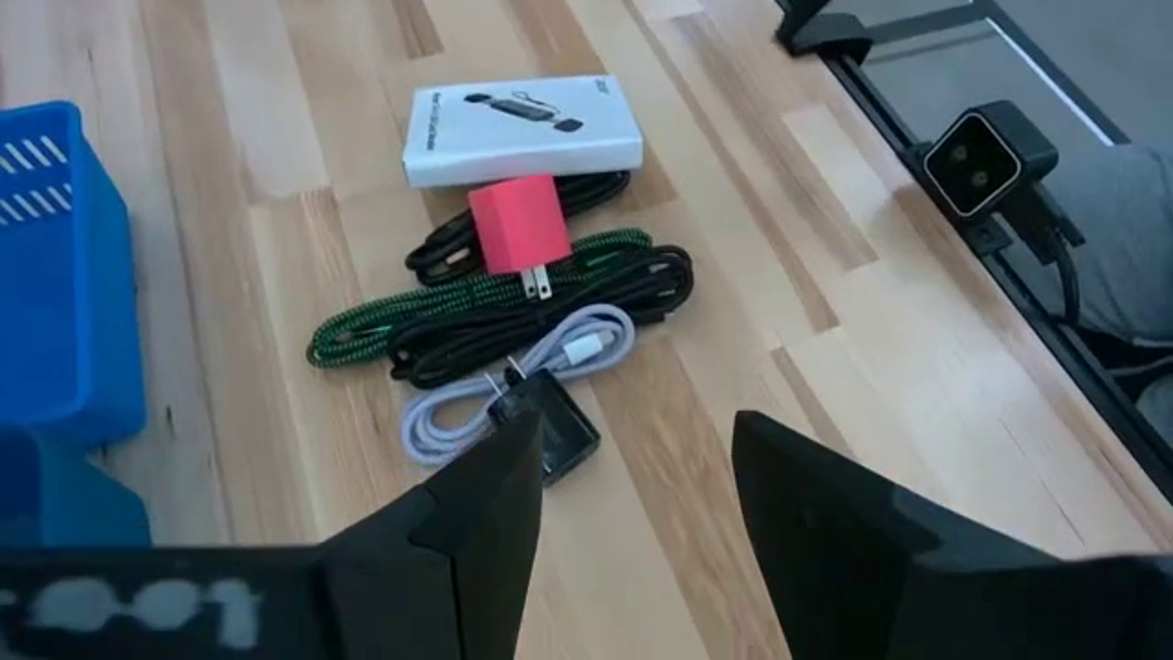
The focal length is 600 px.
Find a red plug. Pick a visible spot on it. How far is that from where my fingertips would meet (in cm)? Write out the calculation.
Where the fingertips would meet: at (645, 439), depth ≈ 11.0 cm
Red plug: at (523, 226), depth ≈ 25.8 cm
Forward = object depth - fingertip depth = 25.8 - 11.0 = 14.8 cm
Right of the fingertips ≈ -3.9 cm
Down from the fingertips ≈ -6.7 cm
Straight-line distance = √(forward² + right² + down²) = √(14.8² + (-3.9)² + (-6.7)²) = 16.7 cm
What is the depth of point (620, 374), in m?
0.28
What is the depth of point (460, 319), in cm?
27.0
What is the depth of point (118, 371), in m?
0.24
